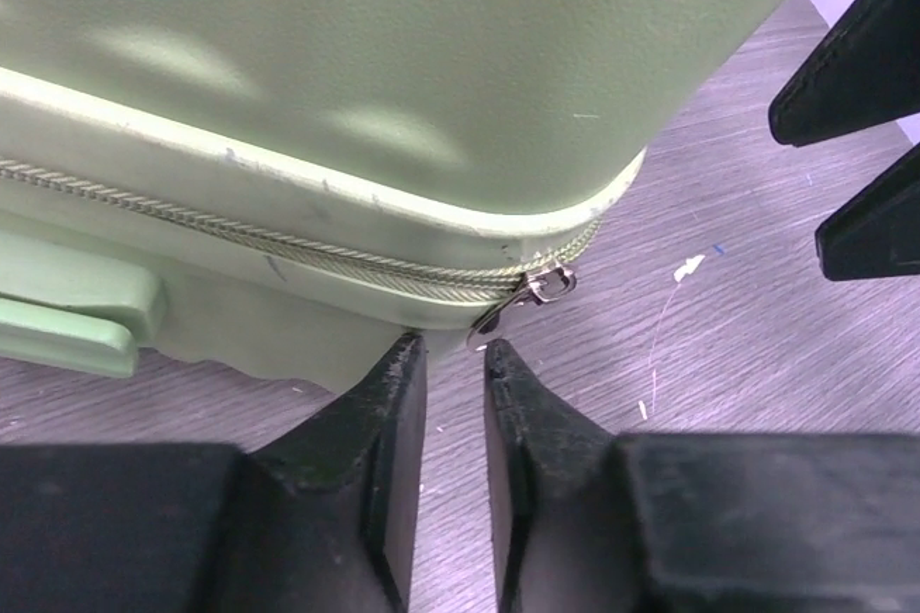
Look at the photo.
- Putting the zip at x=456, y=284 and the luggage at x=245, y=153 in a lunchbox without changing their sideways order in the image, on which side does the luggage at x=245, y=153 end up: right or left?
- left
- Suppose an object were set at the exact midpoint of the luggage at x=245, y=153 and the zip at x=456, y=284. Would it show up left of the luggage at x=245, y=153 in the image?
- no
